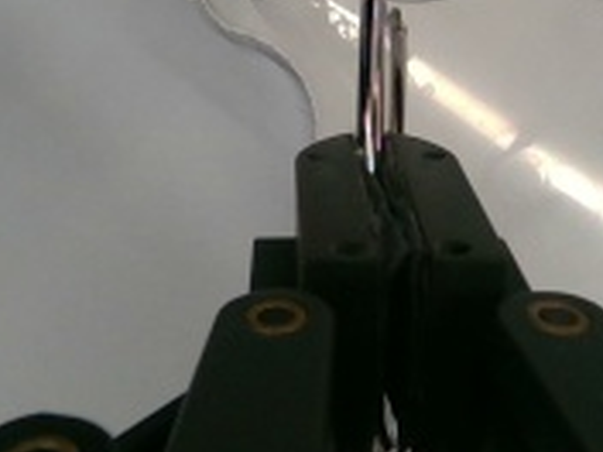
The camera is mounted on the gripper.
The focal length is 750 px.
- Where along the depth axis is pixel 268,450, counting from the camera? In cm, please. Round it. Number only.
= 6
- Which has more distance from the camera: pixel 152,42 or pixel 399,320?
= pixel 152,42
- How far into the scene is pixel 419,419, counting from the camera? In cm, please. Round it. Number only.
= 9
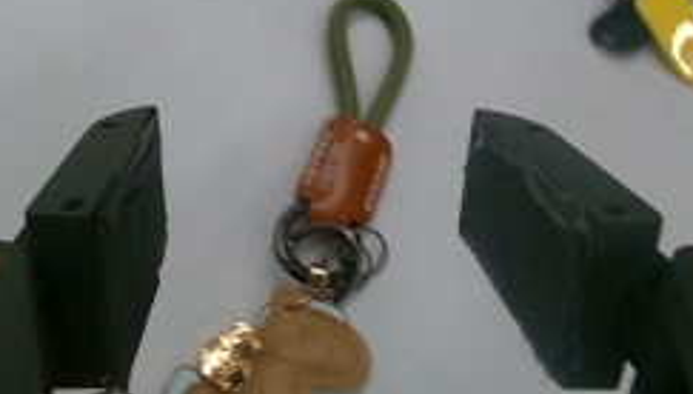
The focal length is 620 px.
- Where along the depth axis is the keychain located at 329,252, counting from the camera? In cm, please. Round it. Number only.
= 19
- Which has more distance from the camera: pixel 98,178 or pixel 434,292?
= pixel 434,292
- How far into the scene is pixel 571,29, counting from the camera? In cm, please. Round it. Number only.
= 26
